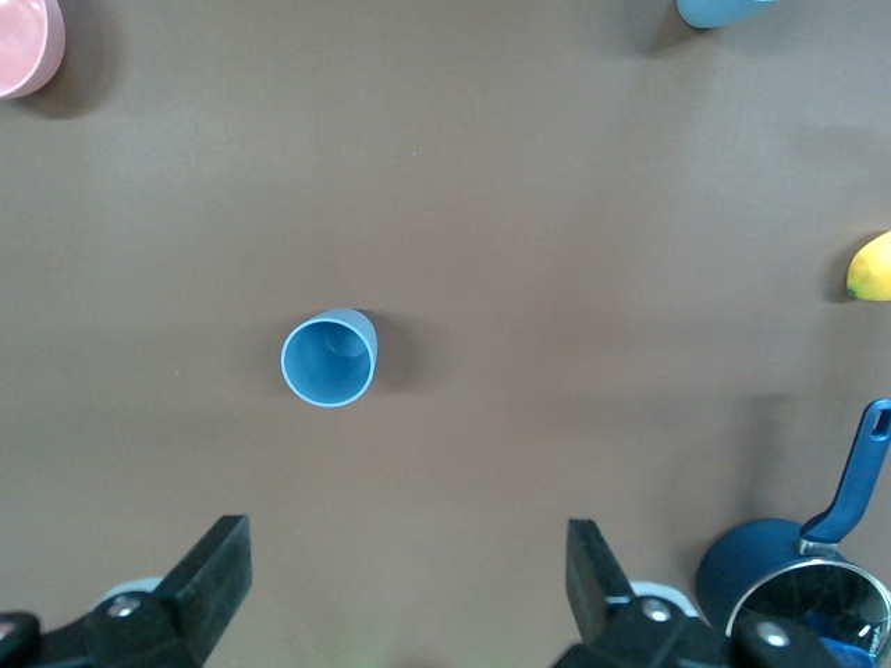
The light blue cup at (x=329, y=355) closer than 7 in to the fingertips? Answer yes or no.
no

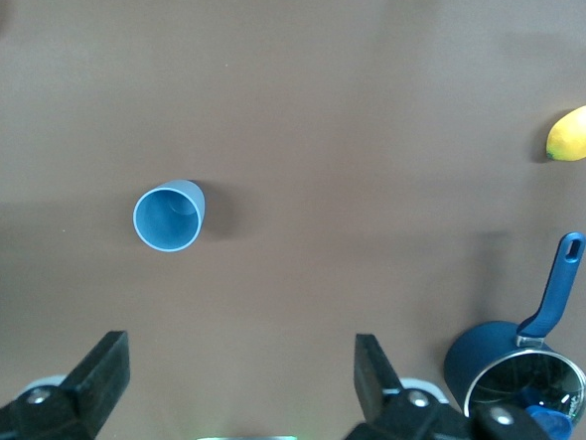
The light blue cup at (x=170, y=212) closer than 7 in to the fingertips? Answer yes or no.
no

